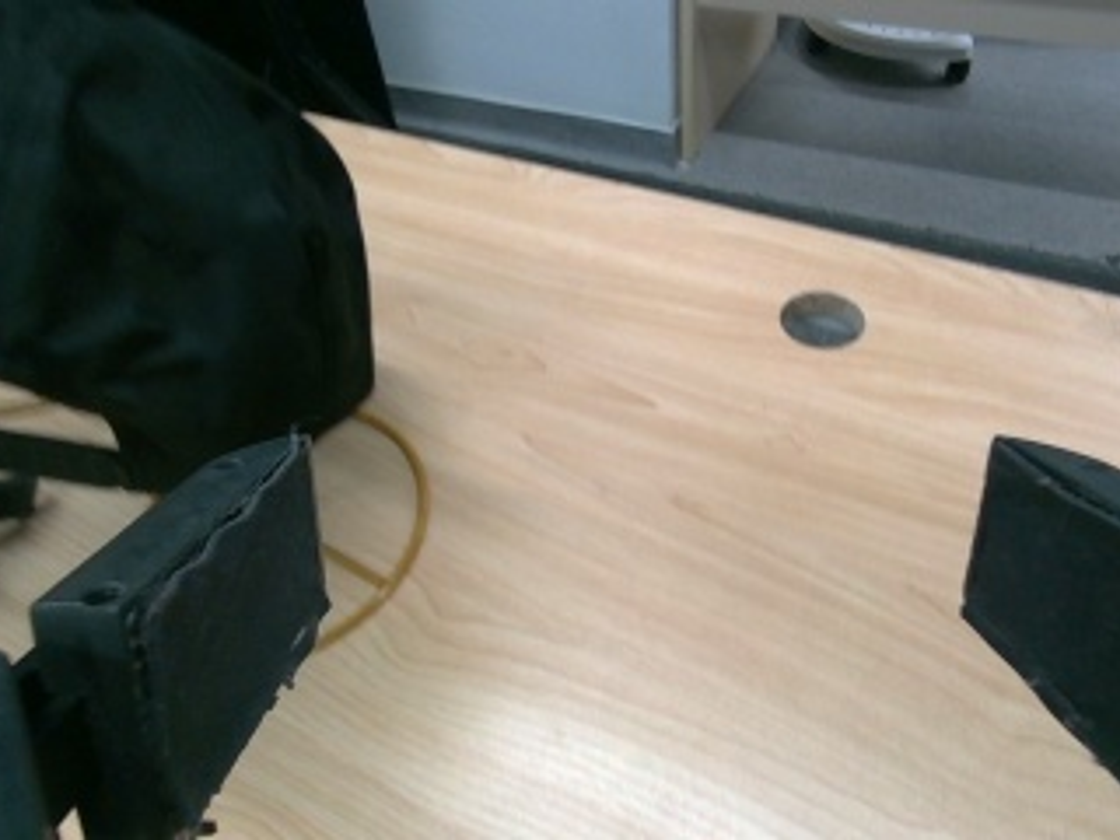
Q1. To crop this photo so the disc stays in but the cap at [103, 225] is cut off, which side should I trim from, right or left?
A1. left

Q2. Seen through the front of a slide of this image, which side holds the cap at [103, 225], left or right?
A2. left

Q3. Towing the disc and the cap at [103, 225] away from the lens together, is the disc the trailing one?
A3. no

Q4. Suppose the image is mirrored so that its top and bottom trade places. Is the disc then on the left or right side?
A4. right

